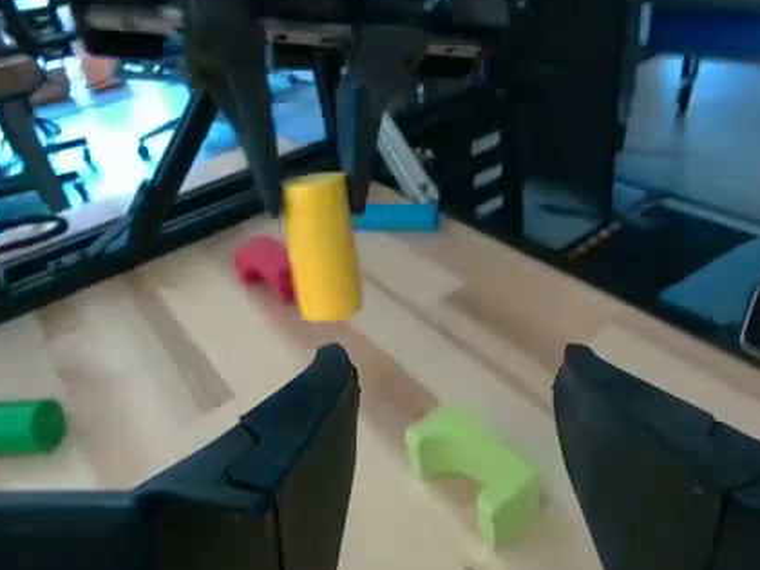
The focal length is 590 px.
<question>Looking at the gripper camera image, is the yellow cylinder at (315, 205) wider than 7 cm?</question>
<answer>nope</answer>
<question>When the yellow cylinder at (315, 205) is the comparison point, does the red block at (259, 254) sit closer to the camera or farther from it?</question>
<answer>farther</answer>
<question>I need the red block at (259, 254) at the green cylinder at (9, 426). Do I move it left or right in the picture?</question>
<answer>left</answer>
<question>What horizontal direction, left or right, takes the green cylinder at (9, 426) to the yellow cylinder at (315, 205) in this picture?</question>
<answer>right</answer>
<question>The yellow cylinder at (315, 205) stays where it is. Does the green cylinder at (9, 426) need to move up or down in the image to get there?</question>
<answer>up</answer>
